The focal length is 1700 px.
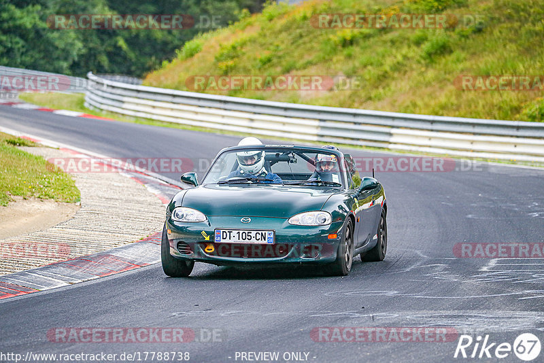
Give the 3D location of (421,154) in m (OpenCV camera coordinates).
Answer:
(4.12, -0.74, 46.91)

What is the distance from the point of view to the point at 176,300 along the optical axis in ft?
49.4

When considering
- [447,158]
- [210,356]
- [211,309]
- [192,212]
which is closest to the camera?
[210,356]

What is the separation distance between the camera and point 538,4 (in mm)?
66000

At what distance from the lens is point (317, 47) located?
71.7 metres

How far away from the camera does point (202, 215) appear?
17266mm

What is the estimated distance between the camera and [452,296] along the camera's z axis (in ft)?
50.3

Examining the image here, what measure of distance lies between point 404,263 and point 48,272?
14.2 feet

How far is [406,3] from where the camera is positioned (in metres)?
72.4

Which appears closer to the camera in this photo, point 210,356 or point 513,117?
point 210,356

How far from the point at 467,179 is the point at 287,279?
809 inches

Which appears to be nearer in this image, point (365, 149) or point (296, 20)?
point (365, 149)

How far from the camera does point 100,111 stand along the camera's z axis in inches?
2464

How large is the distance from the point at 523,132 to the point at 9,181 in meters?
19.7

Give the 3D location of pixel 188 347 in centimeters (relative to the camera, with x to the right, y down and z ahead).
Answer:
(-58, 114, 1170)

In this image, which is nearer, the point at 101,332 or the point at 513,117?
the point at 101,332

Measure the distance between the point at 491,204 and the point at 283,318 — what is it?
1728cm

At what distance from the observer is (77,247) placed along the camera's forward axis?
67.2 ft

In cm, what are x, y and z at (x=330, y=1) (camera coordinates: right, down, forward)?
(268, -828, 7819)

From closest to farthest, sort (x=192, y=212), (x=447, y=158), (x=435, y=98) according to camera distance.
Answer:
(x=192, y=212) < (x=447, y=158) < (x=435, y=98)

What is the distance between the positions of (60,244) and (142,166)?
680 inches

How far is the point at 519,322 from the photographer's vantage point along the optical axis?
42.8ft

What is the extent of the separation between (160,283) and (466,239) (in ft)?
23.3
